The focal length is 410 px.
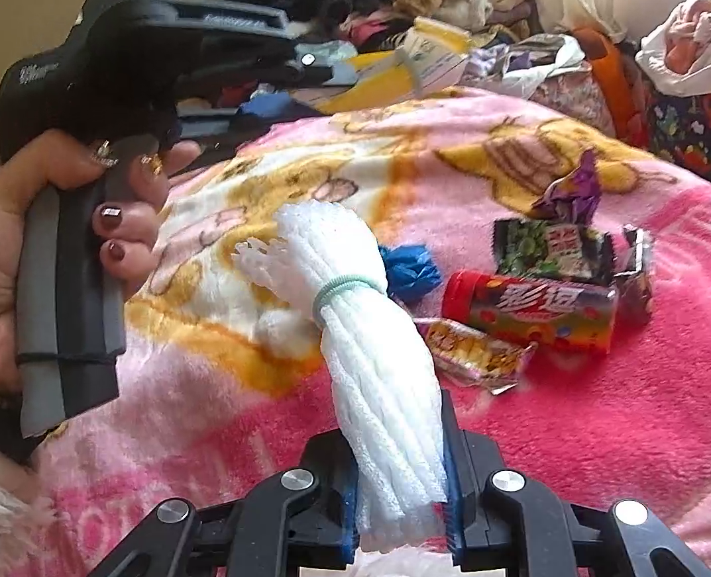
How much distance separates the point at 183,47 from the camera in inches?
5.00

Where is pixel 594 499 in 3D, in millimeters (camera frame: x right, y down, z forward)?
(94, 85, 127)

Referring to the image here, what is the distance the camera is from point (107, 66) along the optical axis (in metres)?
0.112

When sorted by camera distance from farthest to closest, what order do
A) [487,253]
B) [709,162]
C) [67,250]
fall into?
[709,162], [487,253], [67,250]

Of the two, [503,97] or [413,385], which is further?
[503,97]

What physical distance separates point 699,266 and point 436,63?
207 millimetres

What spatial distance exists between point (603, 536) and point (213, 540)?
0.075m

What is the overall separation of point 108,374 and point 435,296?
0.183 m

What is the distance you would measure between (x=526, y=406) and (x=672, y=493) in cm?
8.2

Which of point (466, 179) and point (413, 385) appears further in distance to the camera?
point (466, 179)

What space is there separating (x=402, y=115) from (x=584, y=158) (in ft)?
1.315

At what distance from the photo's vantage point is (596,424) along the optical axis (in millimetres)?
149

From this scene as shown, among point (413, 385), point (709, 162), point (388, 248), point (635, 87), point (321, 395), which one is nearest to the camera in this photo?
point (413, 385)

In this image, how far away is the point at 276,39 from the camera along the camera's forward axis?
0.488 feet

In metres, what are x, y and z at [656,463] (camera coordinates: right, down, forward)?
(0.125, 0.074, 0.125)

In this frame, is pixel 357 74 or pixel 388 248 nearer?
pixel 357 74

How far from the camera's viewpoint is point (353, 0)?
4.463 ft

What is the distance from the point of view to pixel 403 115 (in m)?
0.561

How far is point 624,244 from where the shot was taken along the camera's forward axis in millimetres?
226

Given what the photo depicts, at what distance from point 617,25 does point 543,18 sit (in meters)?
0.327

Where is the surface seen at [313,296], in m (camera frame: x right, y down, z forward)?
(-0.012, 0.002, 0.116)

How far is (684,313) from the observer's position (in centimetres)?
17.0

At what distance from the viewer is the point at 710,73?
57.2cm
